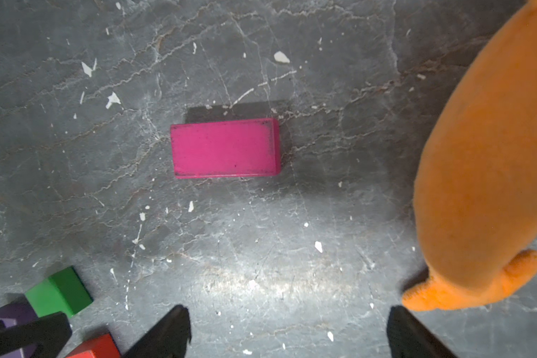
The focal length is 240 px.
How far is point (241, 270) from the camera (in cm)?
15.6
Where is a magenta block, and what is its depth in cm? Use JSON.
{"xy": [234, 147], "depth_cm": 13.0}
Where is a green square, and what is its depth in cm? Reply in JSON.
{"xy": [60, 293], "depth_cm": 16.3}
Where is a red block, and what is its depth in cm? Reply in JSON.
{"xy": [95, 354], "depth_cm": 16.8}
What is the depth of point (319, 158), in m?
0.140
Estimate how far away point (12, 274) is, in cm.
18.6
